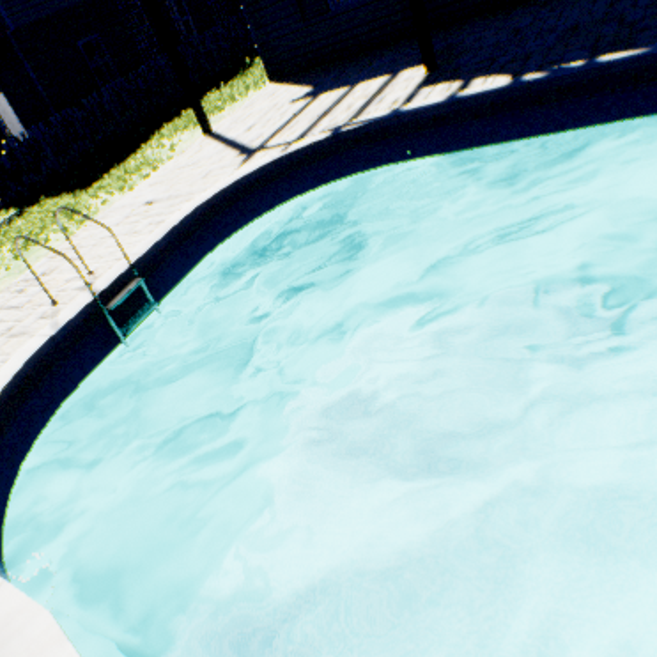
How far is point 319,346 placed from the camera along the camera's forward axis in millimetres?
8732

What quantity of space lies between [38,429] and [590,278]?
23.4 ft

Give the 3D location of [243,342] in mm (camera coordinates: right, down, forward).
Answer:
(-1381, 240, 8909)

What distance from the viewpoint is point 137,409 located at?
7.04m

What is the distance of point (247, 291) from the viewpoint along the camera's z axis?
8.88 m

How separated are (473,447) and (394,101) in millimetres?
5331

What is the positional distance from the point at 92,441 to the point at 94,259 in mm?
2690

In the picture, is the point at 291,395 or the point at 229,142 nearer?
the point at 291,395

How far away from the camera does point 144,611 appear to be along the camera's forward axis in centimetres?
573

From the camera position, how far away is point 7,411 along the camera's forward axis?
5.36 m

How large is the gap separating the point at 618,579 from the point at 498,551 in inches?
36.4

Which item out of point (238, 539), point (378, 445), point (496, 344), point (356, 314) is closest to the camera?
point (238, 539)

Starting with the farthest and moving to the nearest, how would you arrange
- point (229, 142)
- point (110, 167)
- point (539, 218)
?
1. point (110, 167)
2. point (229, 142)
3. point (539, 218)

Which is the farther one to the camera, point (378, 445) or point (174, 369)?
point (174, 369)

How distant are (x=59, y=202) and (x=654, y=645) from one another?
12.0 m

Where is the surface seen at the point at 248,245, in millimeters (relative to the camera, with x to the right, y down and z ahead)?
(-1265, -1270, 8742)

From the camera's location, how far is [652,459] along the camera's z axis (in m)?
5.52

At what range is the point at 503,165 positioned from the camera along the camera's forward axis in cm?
801

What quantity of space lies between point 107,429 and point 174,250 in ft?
8.46

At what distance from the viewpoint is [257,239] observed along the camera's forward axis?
8823 millimetres

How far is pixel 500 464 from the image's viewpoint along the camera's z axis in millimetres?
5963

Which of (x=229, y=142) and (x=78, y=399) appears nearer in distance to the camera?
(x=78, y=399)

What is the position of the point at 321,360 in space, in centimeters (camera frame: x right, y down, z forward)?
(-14, 49, 842)
